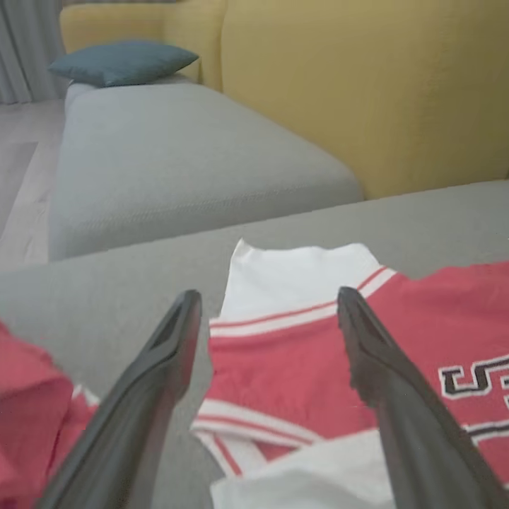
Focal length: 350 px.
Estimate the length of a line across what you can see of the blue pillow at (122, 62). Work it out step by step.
Real size: about 65.1 cm
Endpoints: (48, 68), (198, 57)
Size in the image = sqrt((198 - 48)^2 + (68 - 57)^2) = 150 px
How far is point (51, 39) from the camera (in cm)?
274.5
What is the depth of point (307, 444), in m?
0.183
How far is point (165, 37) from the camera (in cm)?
223.1
